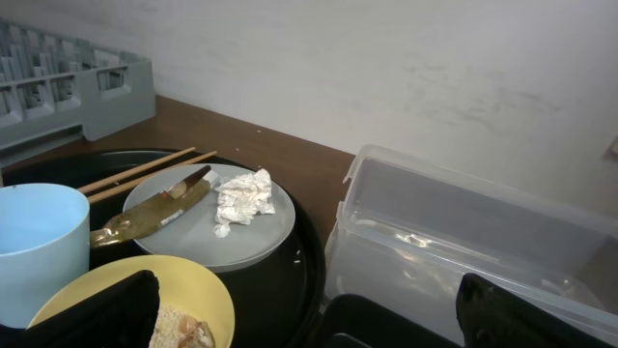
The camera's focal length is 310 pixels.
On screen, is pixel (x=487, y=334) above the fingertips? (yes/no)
no
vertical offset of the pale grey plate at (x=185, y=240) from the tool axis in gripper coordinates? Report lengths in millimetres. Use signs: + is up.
-127
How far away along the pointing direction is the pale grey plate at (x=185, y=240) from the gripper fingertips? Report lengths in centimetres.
19.3
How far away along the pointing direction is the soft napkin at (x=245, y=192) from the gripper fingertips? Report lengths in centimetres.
25.8
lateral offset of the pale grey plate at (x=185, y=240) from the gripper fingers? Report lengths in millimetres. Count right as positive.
-126
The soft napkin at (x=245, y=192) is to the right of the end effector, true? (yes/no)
no
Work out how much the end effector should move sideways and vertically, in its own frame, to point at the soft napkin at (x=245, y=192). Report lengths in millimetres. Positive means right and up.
(-74, -105)
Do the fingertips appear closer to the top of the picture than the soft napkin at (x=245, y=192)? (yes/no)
no
